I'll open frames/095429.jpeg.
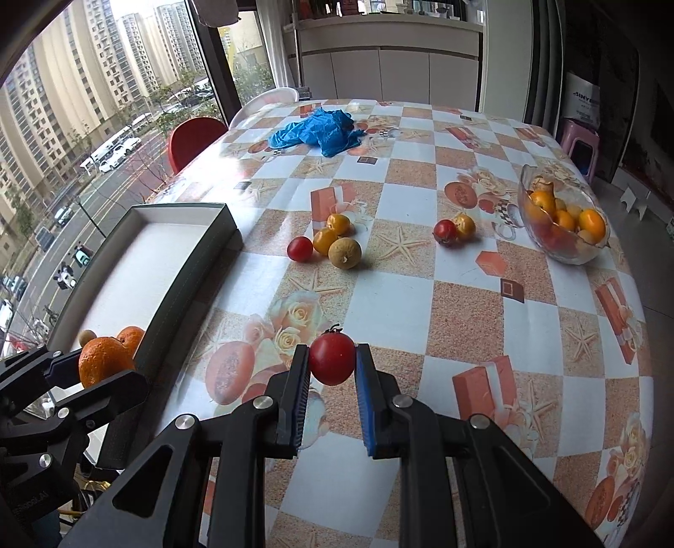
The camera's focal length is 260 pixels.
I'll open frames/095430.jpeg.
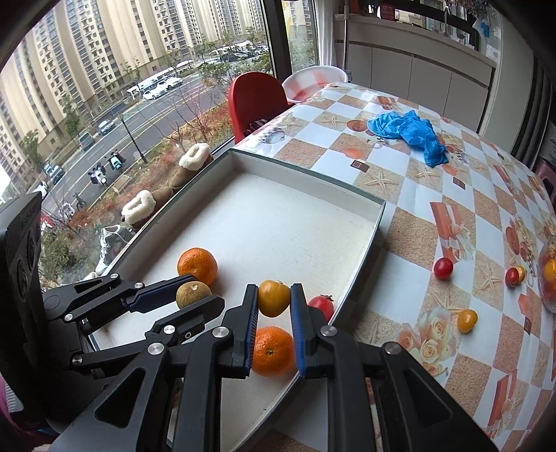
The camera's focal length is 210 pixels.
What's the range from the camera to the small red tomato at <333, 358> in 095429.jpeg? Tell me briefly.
Roughly 10.9 centimetres.
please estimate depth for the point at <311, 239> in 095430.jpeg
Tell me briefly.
About 21.4 centimetres from the camera.
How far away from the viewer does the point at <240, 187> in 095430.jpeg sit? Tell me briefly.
Maybe 27.0 centimetres.
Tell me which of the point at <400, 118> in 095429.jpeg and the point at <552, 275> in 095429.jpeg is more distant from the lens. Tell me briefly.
That's the point at <400, 118> in 095429.jpeg.
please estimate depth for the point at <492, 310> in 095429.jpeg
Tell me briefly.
About 18.0 centimetres.
